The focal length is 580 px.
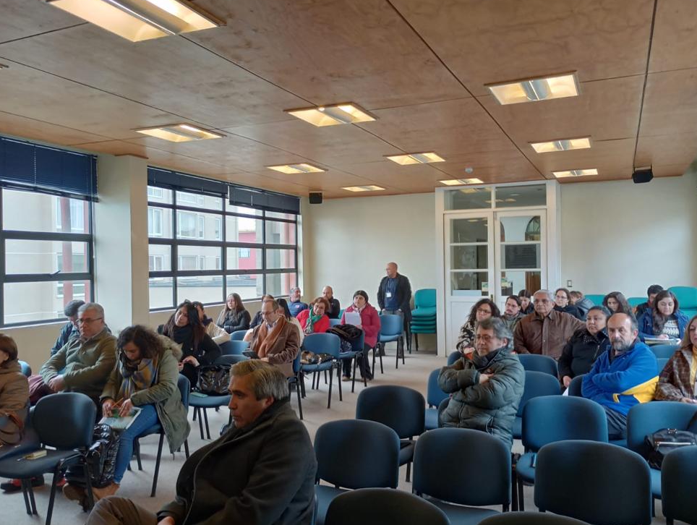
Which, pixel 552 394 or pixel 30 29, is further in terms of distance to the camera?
pixel 552 394

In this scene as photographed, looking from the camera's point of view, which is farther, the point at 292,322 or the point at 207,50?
the point at 292,322

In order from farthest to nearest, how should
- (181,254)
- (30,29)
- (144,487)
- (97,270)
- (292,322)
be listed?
(181,254), (97,270), (292,322), (144,487), (30,29)

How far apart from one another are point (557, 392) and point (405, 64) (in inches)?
102

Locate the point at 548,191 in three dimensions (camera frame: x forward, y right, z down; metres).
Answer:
(9.72, 3.36, -1.18)

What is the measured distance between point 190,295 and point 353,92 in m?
5.57

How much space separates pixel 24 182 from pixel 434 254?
24.0 feet

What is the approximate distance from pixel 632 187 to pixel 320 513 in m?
9.08

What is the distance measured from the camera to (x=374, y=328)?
27.6 feet

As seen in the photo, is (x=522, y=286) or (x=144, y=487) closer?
(x=144, y=487)

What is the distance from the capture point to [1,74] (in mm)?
4125

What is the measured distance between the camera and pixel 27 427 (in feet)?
12.6

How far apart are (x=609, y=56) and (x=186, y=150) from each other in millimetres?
4824

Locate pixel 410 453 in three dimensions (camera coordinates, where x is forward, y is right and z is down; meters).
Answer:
(3.62, 0.39, 1.20)

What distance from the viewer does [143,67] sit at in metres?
3.93

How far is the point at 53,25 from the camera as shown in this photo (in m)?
3.22

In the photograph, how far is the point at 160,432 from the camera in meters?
4.28

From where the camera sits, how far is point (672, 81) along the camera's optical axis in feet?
14.4

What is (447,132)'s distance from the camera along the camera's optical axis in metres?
6.07

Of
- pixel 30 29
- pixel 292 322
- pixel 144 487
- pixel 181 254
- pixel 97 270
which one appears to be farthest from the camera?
pixel 181 254

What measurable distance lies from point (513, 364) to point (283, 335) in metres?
2.92

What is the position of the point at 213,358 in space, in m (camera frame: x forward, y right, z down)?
(5.65, -1.33, 0.94)

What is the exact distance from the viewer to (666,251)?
9.65m
